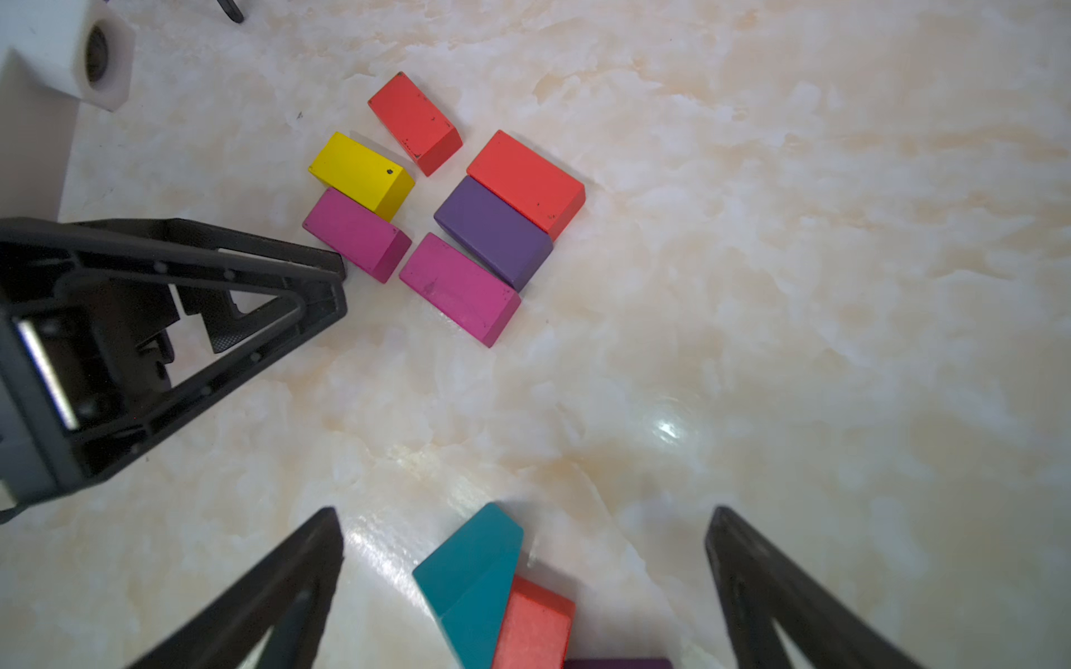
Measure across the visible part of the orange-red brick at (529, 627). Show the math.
Physical size ≈ 2.6 cm
Edges: (502, 621), (569, 637)
Apparent size = √((569 − 502)² + (637 − 621)²) = 69 px
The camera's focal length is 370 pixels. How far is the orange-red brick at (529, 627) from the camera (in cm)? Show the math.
Distance from the camera = focal length × physical size / apparent size = 370 × 2.6 / 69 = 13.9 cm
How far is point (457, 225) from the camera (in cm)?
19.7
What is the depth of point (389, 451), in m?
0.189
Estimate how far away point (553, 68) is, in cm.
22.9
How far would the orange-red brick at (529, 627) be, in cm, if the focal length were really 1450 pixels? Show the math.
Distance from the camera = focal length × physical size / apparent size = 1450 × 2.6 / 69 = 54.6 cm
